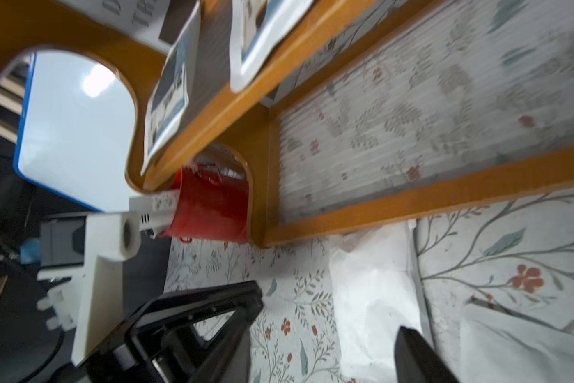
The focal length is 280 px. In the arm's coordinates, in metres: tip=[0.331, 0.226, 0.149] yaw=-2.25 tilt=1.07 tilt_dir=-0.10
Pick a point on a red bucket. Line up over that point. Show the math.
Red bucket: pixel (211, 215)
Where the gripper would land: (471, 323)
Error right in the image ~ -0.279 m
Error up in the image ~ 0.105 m
Image right, in the arm's axes = (cos(yaw), sin(yaw)) = (cos(-2.25), sin(-2.25)) = (-0.628, -0.778)
Image up, in the arm's axes = (-sin(yaw), cos(yaw)) = (0.778, -0.628)
Move = error right * image right + error up * image up = -0.279 * (-0.628, -0.778) + 0.105 * (0.778, -0.628) = (0.257, 0.151) m
New position = tip + move = (0.331, 0.226) + (0.257, 0.151) = (0.588, 0.377) m
Length of the move = sqrt(0.257**2 + 0.151**2) = 0.298 m
Already lined up (within 0.02 m)? 0.298 >= 0.02, so no
